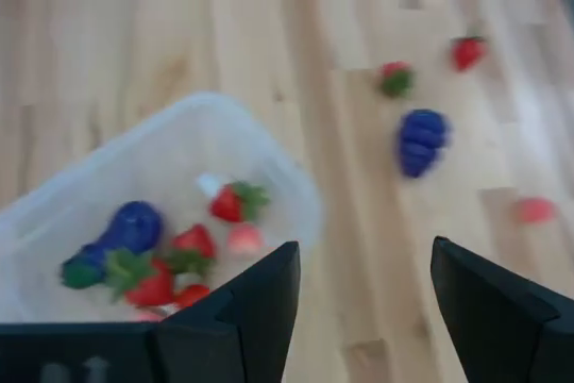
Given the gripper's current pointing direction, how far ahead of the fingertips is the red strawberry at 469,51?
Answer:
317mm
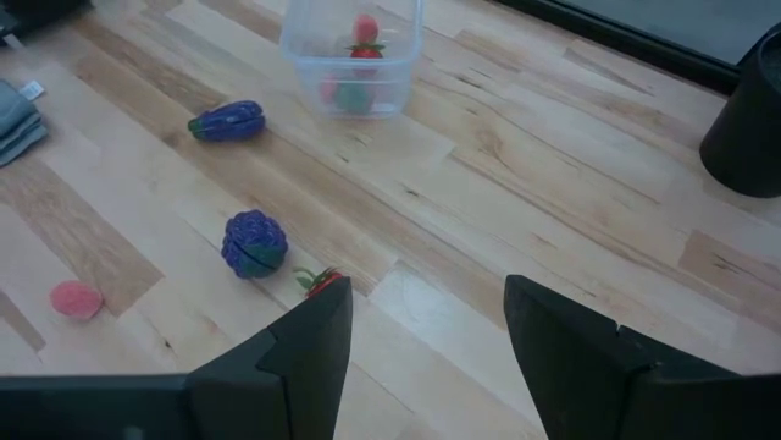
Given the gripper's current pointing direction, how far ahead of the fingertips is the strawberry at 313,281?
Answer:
185mm
